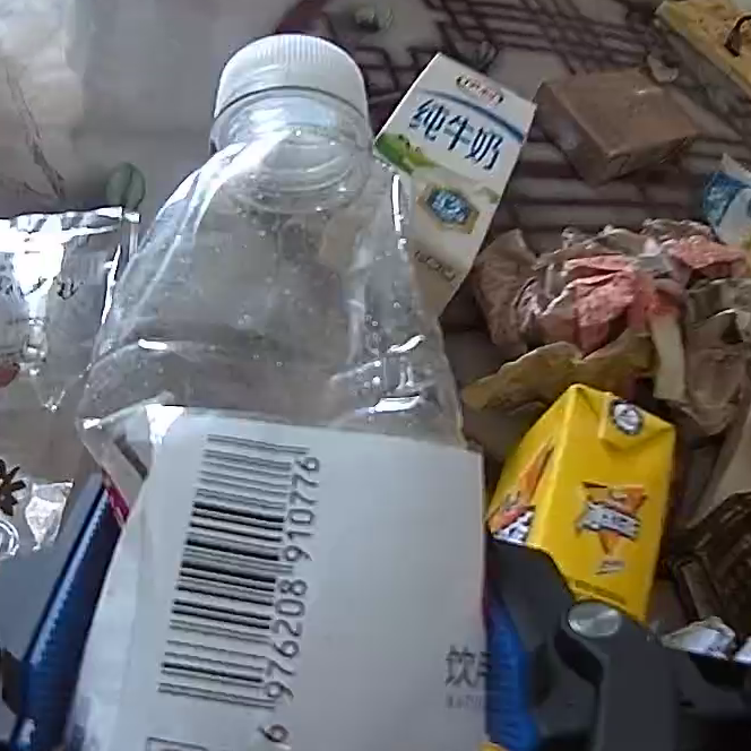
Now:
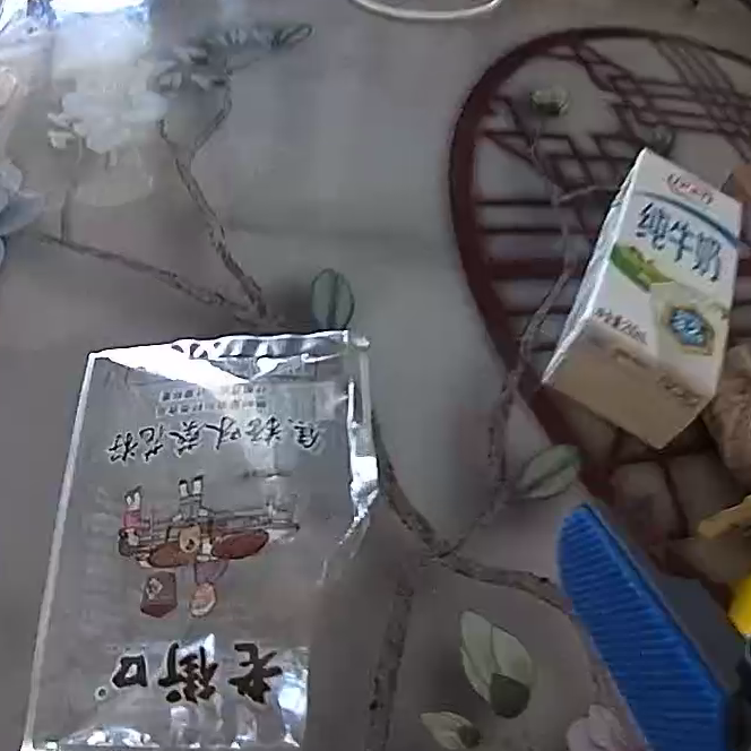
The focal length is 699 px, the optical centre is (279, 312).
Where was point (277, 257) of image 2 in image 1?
[84, 153]
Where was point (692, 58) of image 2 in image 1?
out of view
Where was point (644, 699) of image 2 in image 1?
on the gripper
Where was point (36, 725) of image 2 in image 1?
out of view
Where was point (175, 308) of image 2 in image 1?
out of view
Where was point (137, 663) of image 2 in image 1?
out of view
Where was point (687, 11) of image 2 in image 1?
out of view
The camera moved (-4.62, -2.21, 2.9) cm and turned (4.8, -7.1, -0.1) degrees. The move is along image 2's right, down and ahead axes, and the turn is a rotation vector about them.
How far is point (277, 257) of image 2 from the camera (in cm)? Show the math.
Same point in image 1: (84, 153)
Lens distortion: too large to triangulate
Depth by eye ≈ 26.2 cm
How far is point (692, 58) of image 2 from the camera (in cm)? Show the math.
Same point in image 1: out of view, so can't triangulate
Depth by eye ≈ 39.3 cm
